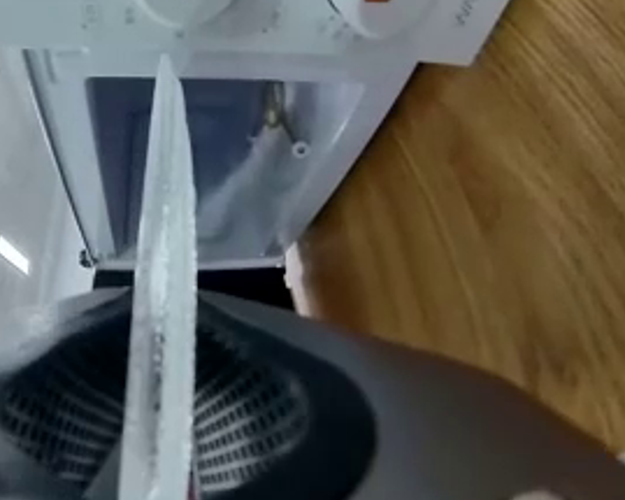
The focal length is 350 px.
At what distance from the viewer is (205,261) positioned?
1.416 feet

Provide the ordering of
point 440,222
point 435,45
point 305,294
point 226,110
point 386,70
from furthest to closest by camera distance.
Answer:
point 226,110 → point 305,294 → point 440,222 → point 386,70 → point 435,45

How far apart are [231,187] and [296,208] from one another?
0.168 metres

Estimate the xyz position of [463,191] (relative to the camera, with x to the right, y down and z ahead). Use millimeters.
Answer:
(95, -31, 230)

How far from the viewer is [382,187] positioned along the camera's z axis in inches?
12.00

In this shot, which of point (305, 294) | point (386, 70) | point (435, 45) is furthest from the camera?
point (305, 294)

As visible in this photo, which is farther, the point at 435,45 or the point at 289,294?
the point at 289,294

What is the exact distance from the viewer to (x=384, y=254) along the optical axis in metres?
0.313

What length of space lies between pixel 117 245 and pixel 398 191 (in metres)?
0.291

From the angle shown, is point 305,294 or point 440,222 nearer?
point 440,222

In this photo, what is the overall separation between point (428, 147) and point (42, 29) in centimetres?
24.4

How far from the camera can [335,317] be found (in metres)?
0.395

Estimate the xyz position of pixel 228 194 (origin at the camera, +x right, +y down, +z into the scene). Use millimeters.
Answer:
(-113, -74, 485)

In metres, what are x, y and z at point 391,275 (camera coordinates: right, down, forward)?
(0.063, 0.021, 0.309)

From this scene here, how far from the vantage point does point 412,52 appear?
165mm

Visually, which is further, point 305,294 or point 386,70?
point 305,294

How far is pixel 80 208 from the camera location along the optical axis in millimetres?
261

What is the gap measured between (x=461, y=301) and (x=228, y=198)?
33.1 cm

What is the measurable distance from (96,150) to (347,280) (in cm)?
26.0

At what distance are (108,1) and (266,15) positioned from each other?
0.210ft

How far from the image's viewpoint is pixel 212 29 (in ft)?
0.380

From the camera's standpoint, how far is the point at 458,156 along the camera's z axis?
228mm

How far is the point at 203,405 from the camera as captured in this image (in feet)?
0.339
